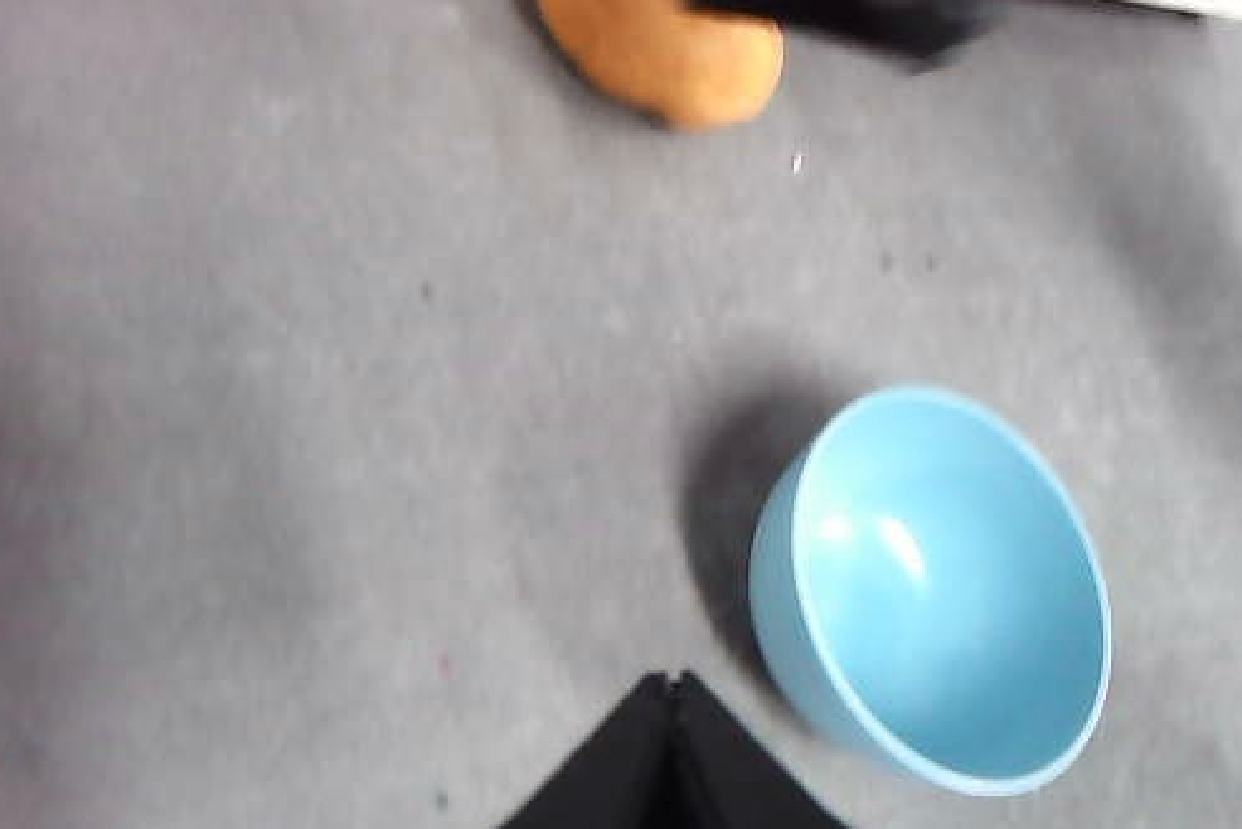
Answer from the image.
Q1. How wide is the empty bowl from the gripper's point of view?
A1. ~11.6 centimeters

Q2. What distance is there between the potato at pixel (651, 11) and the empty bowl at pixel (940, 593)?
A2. ~21.3 centimeters

